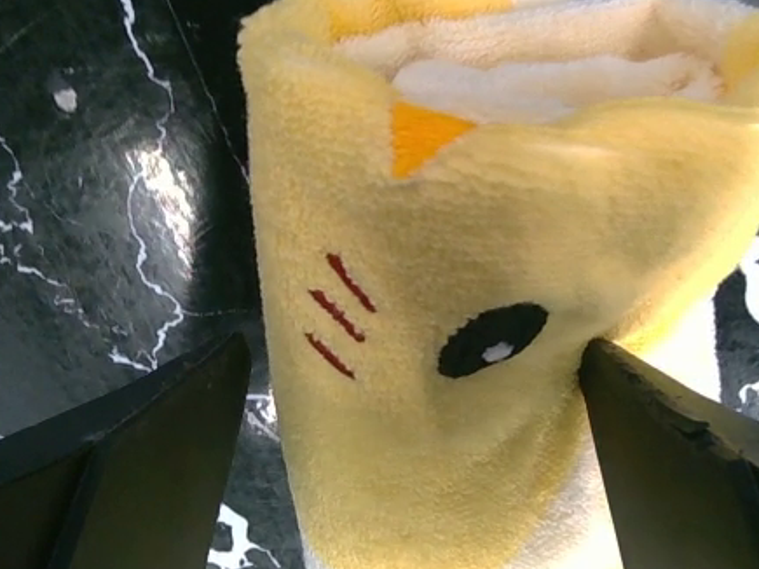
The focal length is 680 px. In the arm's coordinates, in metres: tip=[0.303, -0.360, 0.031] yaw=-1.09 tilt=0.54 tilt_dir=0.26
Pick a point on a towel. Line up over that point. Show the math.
Towel: at (512, 168)
Going straight down, the gripper lands at: (414, 358)
Error right in the image ~ 0.011 m
Error up in the image ~ 0.049 m
Image right, in the arm's axes = (cos(yaw), sin(yaw)) = (cos(-1.09), sin(-1.09)) = (0.462, -0.887)
Image up, in the arm's axes = (-sin(yaw), cos(yaw)) = (0.887, 0.462)
Move = error right * image right + error up * image up = 0.011 * (0.462, -0.887) + 0.049 * (0.887, 0.462) = (0.049, 0.013) m
Goal = tip + move = (0.303, -0.360) + (0.049, 0.013) = (0.352, -0.347) m
Length of the move = sqrt(0.049**2 + 0.013**2) = 0.051 m
Lined up to begin with (within 0.02 m)? 0.051 >= 0.02, so no
